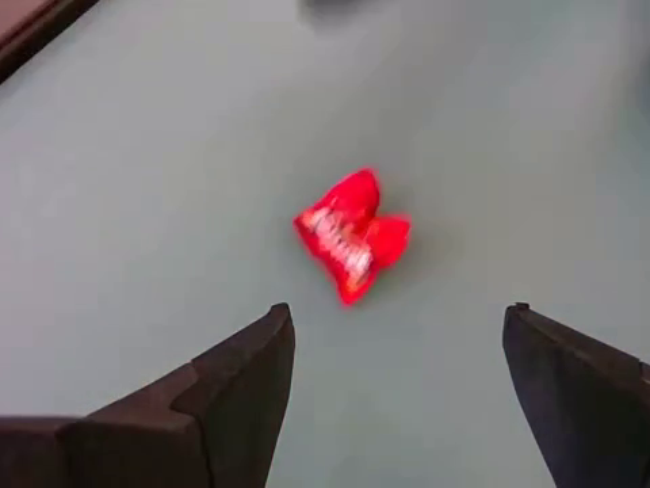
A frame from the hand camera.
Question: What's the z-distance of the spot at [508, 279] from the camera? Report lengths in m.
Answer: 0.29 m

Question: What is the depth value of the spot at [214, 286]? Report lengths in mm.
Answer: 303 mm

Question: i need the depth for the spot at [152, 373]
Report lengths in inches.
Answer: 11 in

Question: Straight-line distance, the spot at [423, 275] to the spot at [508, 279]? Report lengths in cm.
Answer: 6 cm

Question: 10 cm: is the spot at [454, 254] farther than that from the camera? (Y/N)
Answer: Y

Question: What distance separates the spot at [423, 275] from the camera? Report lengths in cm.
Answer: 30 cm

